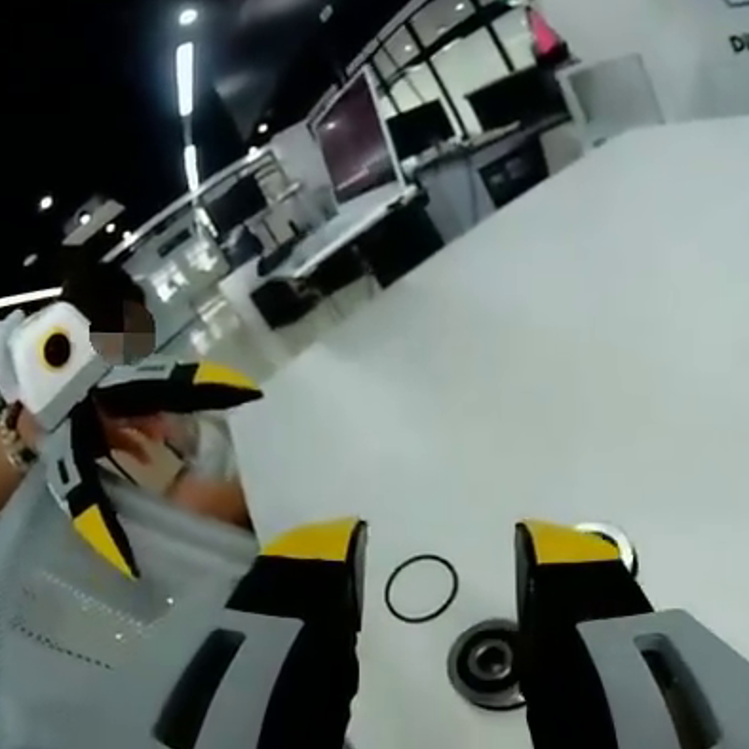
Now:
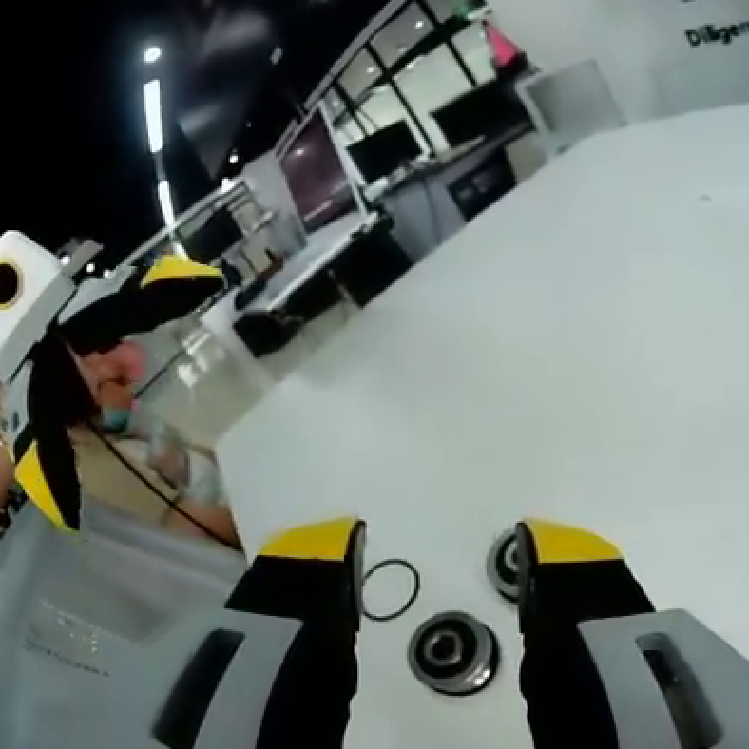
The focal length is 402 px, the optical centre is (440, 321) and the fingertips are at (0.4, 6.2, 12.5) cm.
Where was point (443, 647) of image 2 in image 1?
[491, 658]
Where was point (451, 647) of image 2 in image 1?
[500, 659]
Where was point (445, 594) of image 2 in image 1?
[487, 597]
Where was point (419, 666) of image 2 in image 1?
[459, 676]
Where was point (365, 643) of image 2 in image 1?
[381, 645]
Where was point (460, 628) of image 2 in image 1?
[510, 639]
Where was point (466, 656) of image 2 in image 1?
[514, 670]
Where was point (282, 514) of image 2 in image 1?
[298, 499]
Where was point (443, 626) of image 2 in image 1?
[493, 635]
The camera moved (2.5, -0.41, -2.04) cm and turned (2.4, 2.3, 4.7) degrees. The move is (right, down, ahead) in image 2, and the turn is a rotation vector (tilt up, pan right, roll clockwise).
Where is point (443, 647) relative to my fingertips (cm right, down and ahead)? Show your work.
Same point in image 1: (491, 658)
Lens distortion: too large to triangulate
Depth by eye: about 13.9 cm
Right of the camera: about 0.2 cm
Down from the camera: about 14.8 cm
Offset = (right, down, depth) - fingertips = (0.2, 14.8, 13.9) - (0.4, 6.2, 12.5) = (-0.2, 8.6, 1.4) cm
If I closed now, would that point be between the fingertips? no
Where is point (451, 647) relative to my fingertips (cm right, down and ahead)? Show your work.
Same point in image 1: (500, 659)
Lens distortion: too large to triangulate
Depth by eye: about 13.8 cm
Right of the camera: about 0.5 cm
Down from the camera: about 14.7 cm
Offset = (right, down, depth) - fingertips = (0.5, 14.7, 13.8) - (0.4, 6.2, 12.5) = (0.1, 8.5, 1.3) cm
If I closed now, would that point be between the fingertips? no
